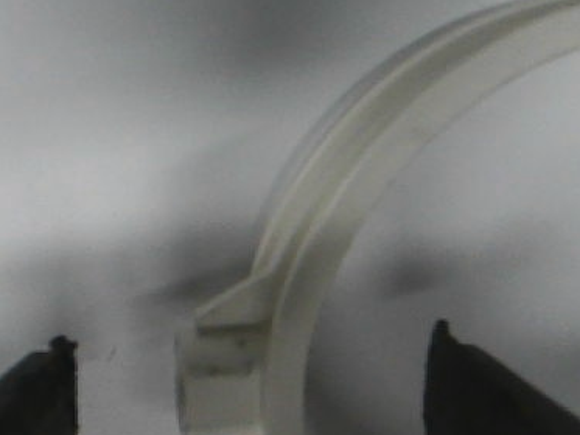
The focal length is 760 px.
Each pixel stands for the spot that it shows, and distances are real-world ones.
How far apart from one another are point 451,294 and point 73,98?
0.08m

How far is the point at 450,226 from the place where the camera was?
141 mm

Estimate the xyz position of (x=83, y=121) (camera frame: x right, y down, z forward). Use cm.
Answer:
(-3.5, -1.6, 12.6)

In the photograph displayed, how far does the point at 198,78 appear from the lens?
0.419 ft

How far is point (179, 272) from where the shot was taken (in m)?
0.13

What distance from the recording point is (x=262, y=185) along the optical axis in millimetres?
133

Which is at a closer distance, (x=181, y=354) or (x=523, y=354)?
(x=181, y=354)

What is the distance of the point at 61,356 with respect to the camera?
4.70 inches

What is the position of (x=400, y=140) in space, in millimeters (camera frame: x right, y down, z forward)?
(17, -12, 116)

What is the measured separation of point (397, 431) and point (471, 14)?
0.08 m

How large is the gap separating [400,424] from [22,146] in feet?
0.28

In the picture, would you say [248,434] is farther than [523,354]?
No

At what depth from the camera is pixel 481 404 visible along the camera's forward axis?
0.362 feet

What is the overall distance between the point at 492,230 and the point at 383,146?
0.126ft

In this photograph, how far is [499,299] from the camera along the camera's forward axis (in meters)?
0.15

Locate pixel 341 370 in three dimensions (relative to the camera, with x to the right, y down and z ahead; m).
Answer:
(0.009, 0.028, 0.142)

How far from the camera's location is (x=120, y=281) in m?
0.13

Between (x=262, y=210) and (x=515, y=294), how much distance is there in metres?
0.05

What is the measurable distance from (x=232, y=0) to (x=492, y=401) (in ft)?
0.24

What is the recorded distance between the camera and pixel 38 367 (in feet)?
0.37
